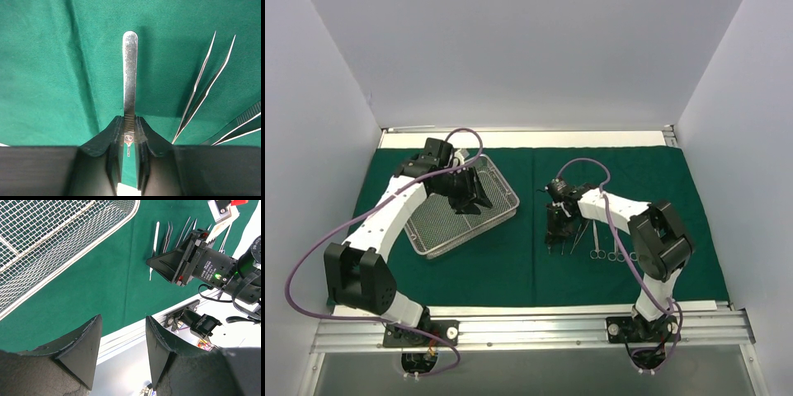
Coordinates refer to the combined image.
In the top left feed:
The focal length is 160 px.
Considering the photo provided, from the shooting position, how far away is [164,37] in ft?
0.344

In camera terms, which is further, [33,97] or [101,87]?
[33,97]

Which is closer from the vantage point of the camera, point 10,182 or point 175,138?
point 10,182

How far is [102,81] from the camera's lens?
147mm

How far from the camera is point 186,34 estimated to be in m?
0.099

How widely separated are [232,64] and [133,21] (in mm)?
70

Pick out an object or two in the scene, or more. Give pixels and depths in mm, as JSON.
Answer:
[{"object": "tweezers", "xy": [207, 90], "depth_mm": 118}, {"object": "flat steel handle", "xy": [130, 69], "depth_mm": 112}]

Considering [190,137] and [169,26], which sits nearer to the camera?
[169,26]

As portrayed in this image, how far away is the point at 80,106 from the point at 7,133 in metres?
0.227

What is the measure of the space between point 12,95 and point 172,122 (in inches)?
8.10

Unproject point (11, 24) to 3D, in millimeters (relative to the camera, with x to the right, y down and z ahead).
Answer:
(-100, -62, 134)

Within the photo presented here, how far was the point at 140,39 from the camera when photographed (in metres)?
0.111

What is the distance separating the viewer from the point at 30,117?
23.3 centimetres

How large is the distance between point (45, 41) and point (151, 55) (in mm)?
91

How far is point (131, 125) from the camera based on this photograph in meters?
0.137

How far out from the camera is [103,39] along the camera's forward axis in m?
0.120

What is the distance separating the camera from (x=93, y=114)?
0.181 meters

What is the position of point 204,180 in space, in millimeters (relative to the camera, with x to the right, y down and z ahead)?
(14, 15, 29)
